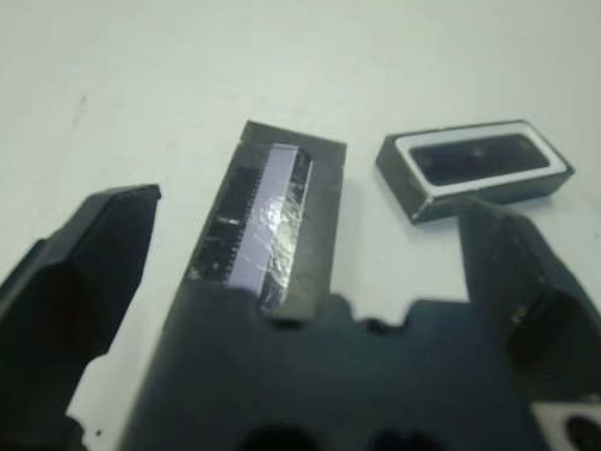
> I need the actual distance from the spot at [73, 207] to the spot at [228, 272], not the on-screen one. (Unit: cm)
9.0
> Which of the spot at [347, 49] or the spot at [73, 207] is the shorter distance from the camera?
spot at [73, 207]
> Need the closer of the spot at [228, 272] and the spot at [230, 138] to the camera.
spot at [228, 272]
> Estimate the distance between the camera and the spot at [335, 136]. (Unit: cm)
21.7
> Which of these two is further from the camera: the spot at [75, 17], the spot at [444, 170]?
spot at [75, 17]
> Determine the distance from the spot at [335, 136] to the spot at [444, 170]. (Unit: cm)
6.8
> how far is the spot at [347, 49] from the spot at [230, 138] in real life
(Unit: cm)
14.1
